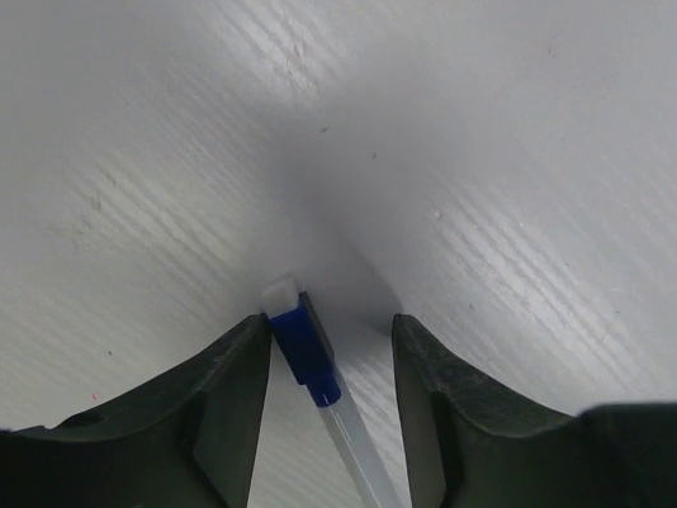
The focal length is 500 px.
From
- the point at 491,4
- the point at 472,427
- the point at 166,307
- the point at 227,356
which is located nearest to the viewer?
the point at 472,427

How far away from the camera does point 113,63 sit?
132mm

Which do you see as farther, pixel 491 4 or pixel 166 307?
pixel 166 307

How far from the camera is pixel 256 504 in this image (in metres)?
0.17

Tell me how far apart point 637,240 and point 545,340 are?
0.130 feet

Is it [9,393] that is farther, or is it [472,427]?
[9,393]

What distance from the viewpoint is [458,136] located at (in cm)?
13.6

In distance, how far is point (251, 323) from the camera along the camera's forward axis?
13.4 centimetres

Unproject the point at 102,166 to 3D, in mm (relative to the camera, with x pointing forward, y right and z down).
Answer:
(138, -65, -24)

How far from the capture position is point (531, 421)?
2.68 inches

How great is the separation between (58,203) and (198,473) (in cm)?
9.5

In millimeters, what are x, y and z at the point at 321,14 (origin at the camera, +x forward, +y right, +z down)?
(129, -4, -62)

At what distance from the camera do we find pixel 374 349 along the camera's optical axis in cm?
15.2

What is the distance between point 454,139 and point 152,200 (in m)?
0.09

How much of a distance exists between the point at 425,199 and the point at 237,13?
2.73 inches

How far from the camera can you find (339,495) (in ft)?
0.54

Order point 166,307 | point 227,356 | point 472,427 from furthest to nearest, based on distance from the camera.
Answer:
point 166,307 > point 227,356 > point 472,427

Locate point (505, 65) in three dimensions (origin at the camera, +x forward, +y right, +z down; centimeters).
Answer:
(13.2, 4.4, -5.0)

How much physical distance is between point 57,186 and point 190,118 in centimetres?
4.3

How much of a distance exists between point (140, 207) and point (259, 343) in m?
0.05

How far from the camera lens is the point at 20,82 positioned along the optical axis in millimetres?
133

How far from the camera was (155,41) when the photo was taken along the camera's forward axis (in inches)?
5.14
